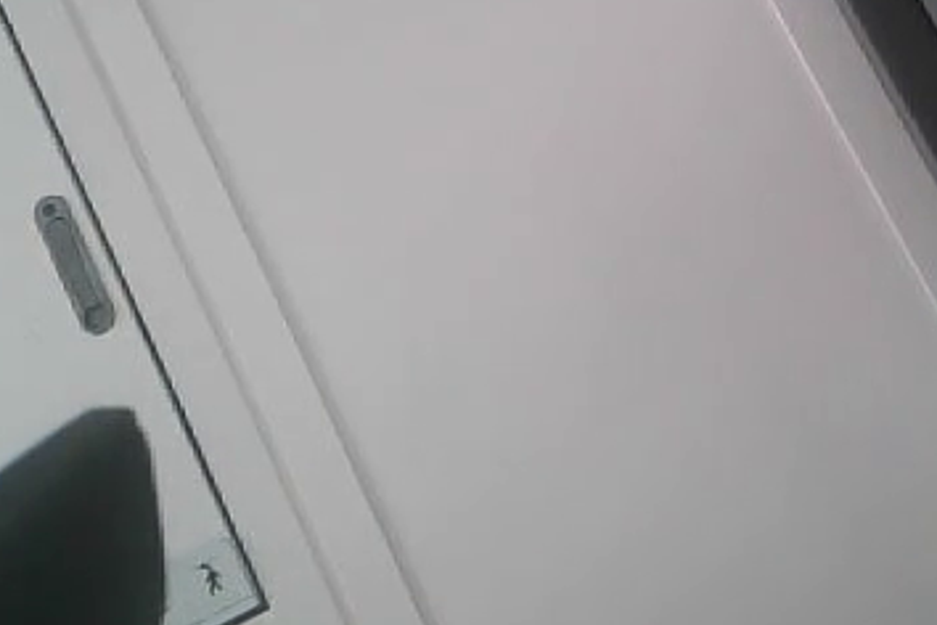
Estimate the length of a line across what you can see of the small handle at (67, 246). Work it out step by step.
True size ≈ 14.6 cm
Edge pixels: (45, 196), (105, 332)
Size in the image = sqrt((105 - 45)^2 + (332 - 196)^2) = 149 px
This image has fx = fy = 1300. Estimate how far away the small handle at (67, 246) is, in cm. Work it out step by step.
Depth = focal length * true size / size in the image = 1300 * 14.6 / 149 = 127.4 cm
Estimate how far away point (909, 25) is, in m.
1.230
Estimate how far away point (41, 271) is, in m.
1.253
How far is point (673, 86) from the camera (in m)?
1.265
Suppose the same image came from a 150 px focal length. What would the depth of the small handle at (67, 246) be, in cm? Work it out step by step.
Depth = focal length * true size / size in the image = 150 * 14.6 / 149 = 14.7 cm
